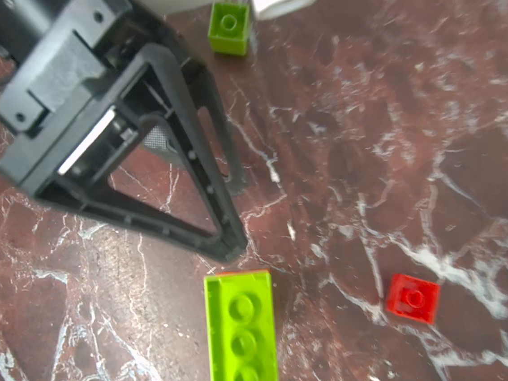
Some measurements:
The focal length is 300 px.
Camera depth of the red block at (414, 294) relative to the green lego brick at (238, 294): farther.
Which way the green lego brick at (238, 294) moves to reach the red block at (414, 294), left or right in the image: right.
